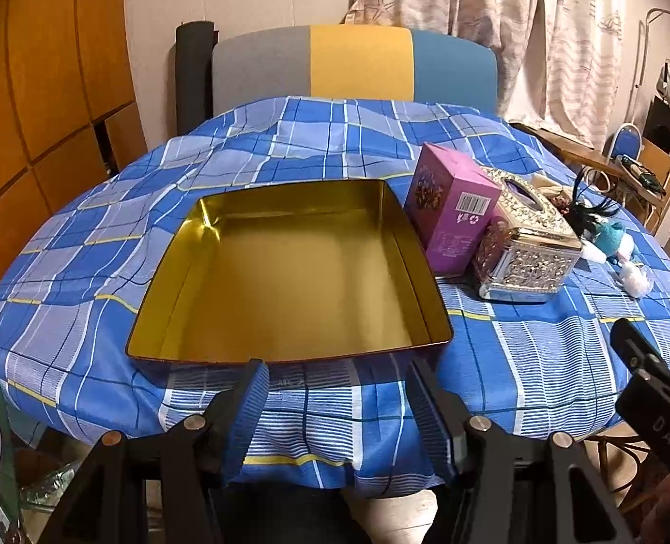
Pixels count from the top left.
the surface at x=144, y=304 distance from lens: 0.245 metres
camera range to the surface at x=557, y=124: 1.068 metres
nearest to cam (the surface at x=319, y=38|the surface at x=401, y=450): the surface at x=401, y=450
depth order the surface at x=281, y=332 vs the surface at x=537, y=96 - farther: the surface at x=537, y=96
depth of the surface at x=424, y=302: 0.284 metres
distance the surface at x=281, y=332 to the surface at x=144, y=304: 0.141 metres
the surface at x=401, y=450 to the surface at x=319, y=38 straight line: 1.199 metres
